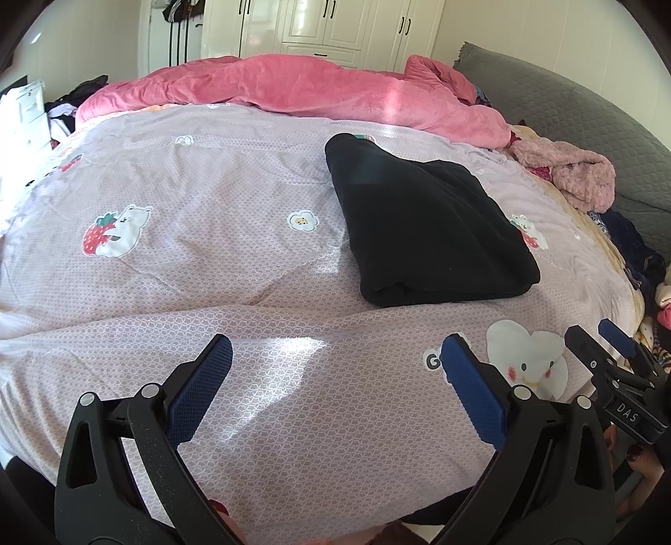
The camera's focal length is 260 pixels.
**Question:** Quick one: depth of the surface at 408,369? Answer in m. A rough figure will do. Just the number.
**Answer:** 0.16

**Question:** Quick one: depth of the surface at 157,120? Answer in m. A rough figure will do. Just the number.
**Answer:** 0.39

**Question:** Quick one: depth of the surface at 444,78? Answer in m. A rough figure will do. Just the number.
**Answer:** 0.93

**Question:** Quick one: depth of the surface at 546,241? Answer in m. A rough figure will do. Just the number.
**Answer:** 0.34

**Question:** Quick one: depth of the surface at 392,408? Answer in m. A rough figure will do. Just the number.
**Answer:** 0.14

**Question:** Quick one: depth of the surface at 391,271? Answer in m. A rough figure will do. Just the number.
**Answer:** 0.18

